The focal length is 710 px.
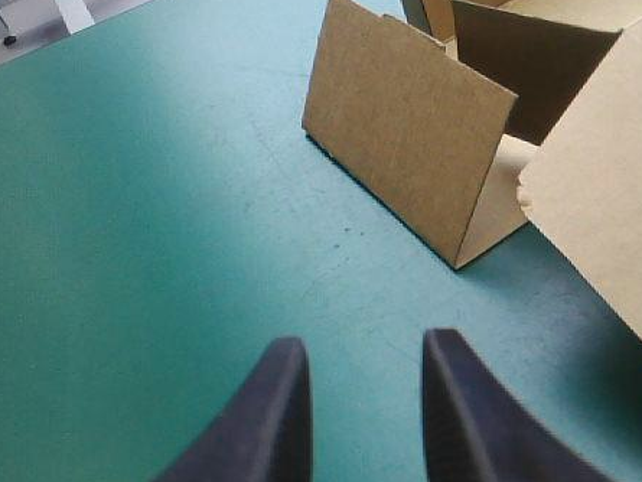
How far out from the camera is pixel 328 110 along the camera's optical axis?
0.47 meters

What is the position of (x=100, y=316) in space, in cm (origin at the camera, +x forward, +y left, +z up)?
(42.9, 12.8, -4.4)

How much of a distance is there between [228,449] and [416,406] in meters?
0.26

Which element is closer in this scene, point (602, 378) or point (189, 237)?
point (602, 378)

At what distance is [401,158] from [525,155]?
0.254ft

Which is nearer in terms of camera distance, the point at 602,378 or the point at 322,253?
the point at 602,378

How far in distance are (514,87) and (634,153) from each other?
12.9cm

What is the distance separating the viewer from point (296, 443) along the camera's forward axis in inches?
3.98

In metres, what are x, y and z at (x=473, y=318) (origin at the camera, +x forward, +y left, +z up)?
(0.356, -0.076, -0.039)

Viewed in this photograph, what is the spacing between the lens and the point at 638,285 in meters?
0.25

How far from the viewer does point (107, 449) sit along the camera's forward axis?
0.36m

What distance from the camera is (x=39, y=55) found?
694 millimetres

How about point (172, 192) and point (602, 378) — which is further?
point (172, 192)

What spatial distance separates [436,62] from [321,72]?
0.11 metres

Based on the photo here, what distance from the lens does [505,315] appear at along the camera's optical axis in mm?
352

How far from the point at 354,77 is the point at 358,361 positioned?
18.0 centimetres

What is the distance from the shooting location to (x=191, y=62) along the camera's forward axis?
611mm

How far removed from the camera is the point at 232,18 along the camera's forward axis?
64.7cm

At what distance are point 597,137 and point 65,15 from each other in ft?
7.68

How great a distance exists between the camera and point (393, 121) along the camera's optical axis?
0.41 m

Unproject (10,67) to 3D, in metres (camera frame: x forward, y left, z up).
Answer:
(0.692, 0.295, 0.167)
